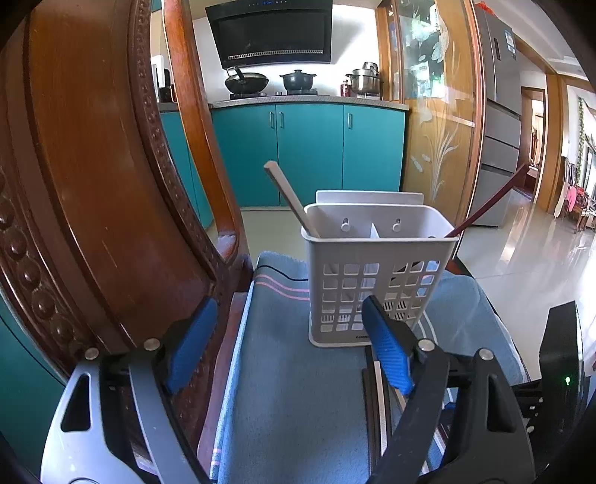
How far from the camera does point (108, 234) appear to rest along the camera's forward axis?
12.2 cm

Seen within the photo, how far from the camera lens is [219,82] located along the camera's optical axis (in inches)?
60.70

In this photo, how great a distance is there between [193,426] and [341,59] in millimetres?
2244

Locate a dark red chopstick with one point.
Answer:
(491, 201)

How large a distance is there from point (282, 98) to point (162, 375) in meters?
1.514

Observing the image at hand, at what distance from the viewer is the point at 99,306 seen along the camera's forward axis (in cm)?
10.4

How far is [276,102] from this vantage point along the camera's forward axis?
1262 millimetres

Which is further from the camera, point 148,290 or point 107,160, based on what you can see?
point 148,290

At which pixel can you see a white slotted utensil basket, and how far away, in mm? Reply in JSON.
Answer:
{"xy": [376, 275], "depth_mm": 195}

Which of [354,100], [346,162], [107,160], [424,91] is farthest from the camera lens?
[346,162]

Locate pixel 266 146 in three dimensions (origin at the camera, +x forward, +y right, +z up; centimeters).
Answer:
(142.1, -15.0, 63.1)

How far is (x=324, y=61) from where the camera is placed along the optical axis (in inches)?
57.51

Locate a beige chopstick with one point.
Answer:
[291, 197]

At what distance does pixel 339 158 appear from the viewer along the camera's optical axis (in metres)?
1.464

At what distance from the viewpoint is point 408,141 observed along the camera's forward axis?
135.3 cm

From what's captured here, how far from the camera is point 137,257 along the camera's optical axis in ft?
0.482

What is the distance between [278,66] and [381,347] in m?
2.084

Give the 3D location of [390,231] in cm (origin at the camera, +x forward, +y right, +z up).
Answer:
(25.0, 11.9, 1.2)

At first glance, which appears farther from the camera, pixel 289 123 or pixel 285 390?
pixel 289 123

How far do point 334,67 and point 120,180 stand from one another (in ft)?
6.746
